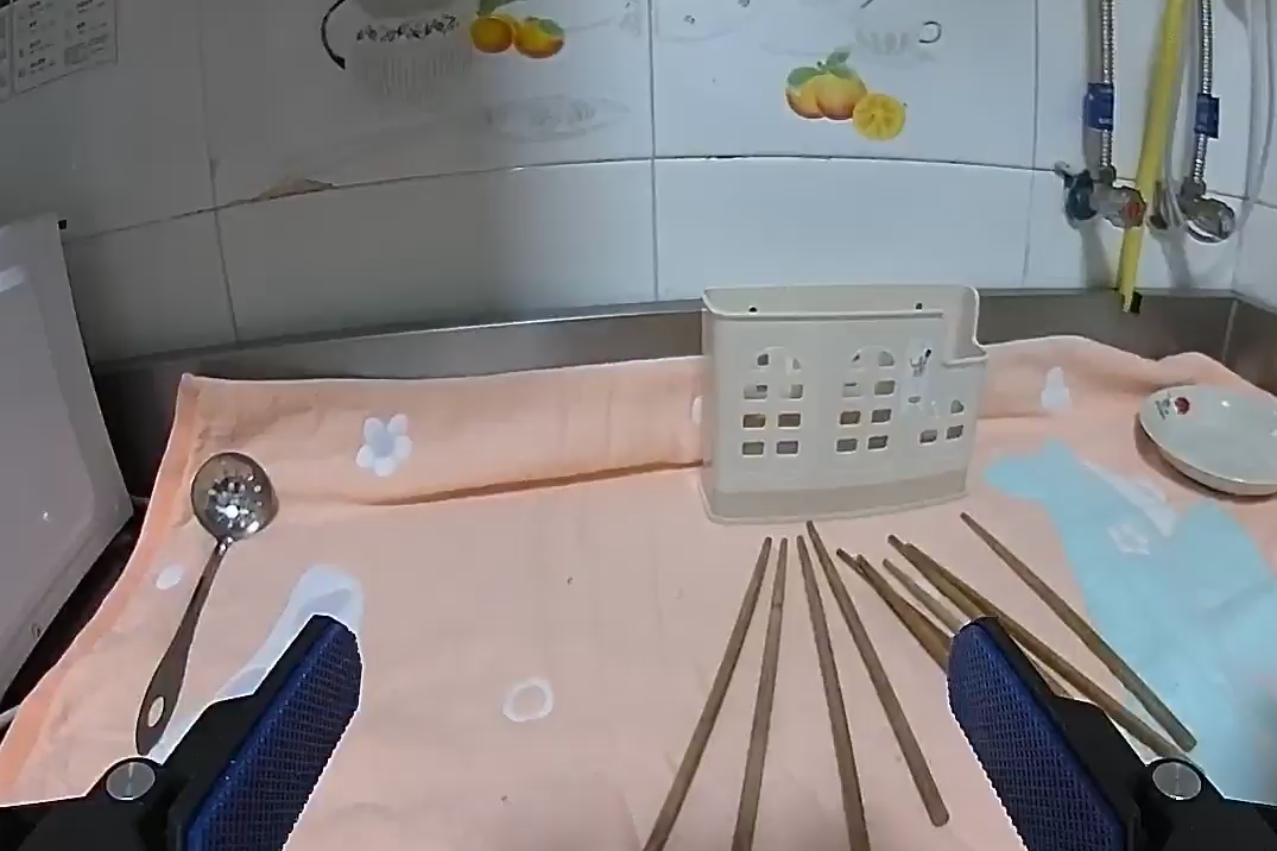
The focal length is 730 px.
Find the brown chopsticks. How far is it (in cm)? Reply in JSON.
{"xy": [832, 693], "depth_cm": 33.0}
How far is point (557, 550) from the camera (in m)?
0.451
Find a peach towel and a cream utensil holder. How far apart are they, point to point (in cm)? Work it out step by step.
Peach towel: pixel (469, 578), depth ≈ 42.5 cm
Cream utensil holder: pixel (838, 411), depth ≈ 45.0 cm
Offset across the image ≈ 24.7 cm
Depth offset = 45.0 - 42.5 = 2.5 cm
Straight-line distance = sqrt(offset across the image^2 + depth offset^2) = sqrt(24.7^2 + 2.5^2) = 24.8 cm
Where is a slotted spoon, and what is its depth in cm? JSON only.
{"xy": [208, 578], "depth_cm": 41.4}
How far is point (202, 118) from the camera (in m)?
0.430
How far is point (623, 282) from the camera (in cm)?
53.7
